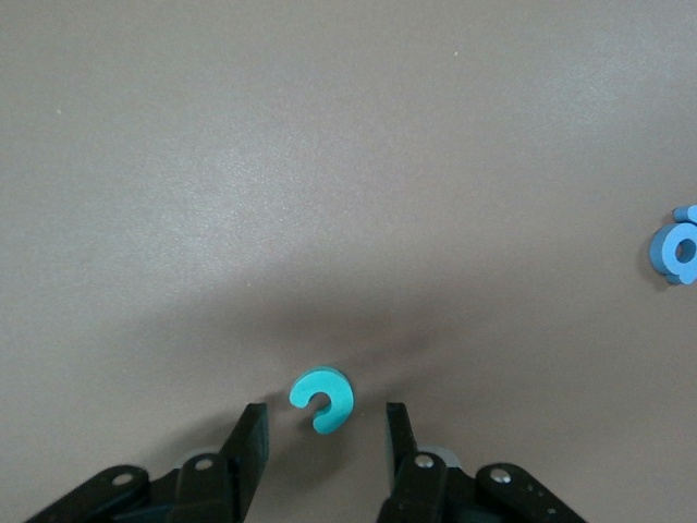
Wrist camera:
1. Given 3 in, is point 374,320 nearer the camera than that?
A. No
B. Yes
A
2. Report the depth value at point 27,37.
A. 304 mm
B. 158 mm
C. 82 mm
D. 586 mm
B
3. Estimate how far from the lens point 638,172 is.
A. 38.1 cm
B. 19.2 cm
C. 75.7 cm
B
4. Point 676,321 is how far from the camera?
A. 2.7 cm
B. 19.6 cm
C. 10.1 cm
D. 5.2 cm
B
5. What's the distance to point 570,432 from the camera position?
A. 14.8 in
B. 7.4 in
B
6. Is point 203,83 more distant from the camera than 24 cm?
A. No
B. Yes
A
